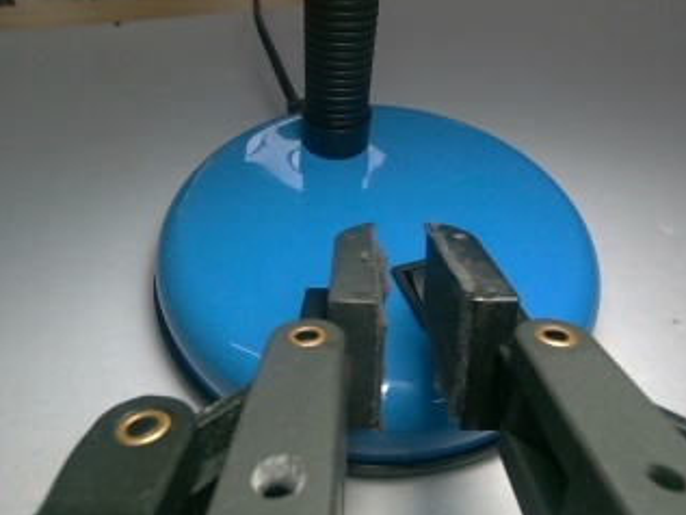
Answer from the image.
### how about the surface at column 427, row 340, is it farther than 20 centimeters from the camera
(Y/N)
N

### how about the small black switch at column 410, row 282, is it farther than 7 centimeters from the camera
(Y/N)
Y

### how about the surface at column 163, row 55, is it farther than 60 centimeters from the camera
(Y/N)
N

